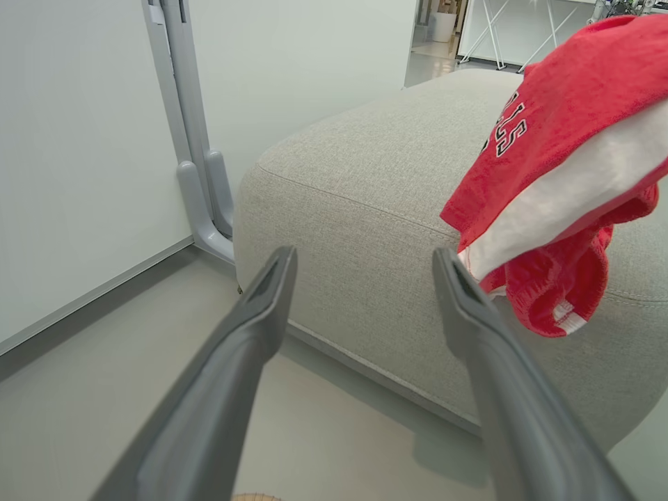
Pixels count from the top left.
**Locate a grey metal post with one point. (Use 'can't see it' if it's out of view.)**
(187, 138)

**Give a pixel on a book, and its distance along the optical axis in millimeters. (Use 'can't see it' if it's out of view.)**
can't see it

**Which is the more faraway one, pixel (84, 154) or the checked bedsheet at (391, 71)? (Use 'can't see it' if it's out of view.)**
can't see it

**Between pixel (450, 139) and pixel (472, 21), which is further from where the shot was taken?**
pixel (472, 21)

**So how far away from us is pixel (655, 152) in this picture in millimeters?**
154

